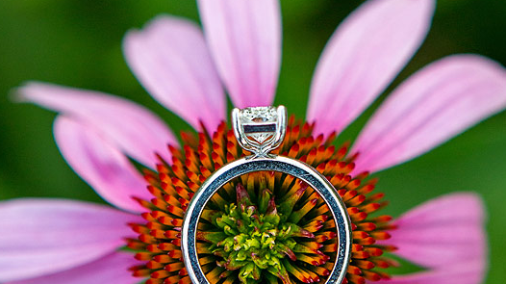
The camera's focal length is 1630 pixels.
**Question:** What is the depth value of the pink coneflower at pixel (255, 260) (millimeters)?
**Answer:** I'd estimate 186 millimeters.

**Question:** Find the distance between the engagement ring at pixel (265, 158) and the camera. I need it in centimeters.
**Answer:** Looks like 18.8 centimeters.

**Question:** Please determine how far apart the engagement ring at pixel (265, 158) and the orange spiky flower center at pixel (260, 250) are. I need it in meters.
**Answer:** Looks like 0.011 meters.

